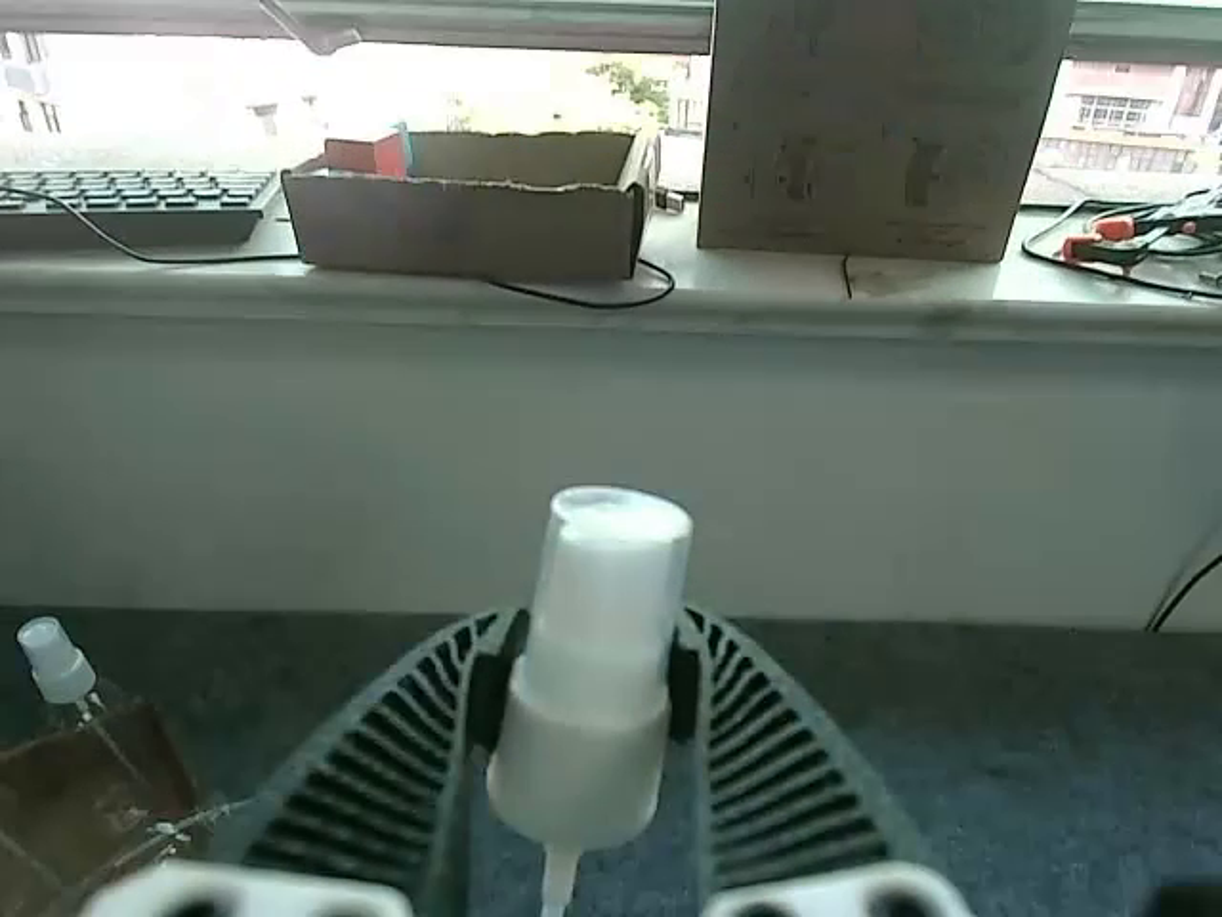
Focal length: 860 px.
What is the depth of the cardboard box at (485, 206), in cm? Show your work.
Physical size ≈ 18.3 cm
Edges: (289, 206), (650, 206)
Apparent size = 650 − 289 = 361 px
Distance from the camera = focal length × physical size / apparent size = 860 × 18.3 / 361 = 43.6 cm
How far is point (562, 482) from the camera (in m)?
0.561
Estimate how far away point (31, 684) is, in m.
0.557
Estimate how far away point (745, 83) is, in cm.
46.5
